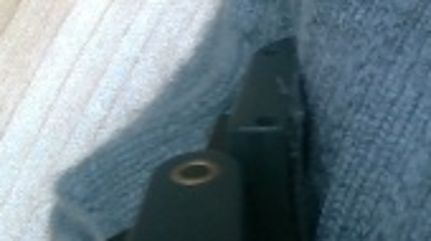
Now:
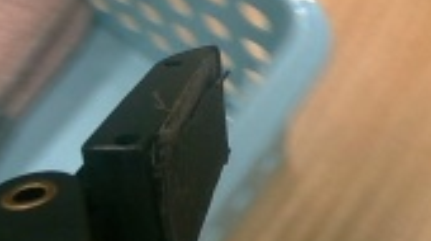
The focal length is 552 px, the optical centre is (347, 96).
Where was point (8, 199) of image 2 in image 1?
on the gripper
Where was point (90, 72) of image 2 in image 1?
out of view
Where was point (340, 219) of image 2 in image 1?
out of view
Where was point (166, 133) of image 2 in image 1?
on the gripper
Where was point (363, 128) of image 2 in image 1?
out of view
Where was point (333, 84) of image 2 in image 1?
out of view
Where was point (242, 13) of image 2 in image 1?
out of view
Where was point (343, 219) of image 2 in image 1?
out of view
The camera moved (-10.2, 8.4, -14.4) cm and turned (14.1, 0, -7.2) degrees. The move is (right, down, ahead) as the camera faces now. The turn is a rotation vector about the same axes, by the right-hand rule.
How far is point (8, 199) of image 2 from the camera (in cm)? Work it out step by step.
In image 1: it moves with the camera, so can't triangulate
Depth ≈ 7.1 cm
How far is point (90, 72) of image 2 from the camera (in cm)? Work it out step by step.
In image 1: out of view, so can't triangulate
Depth ≈ 21.8 cm
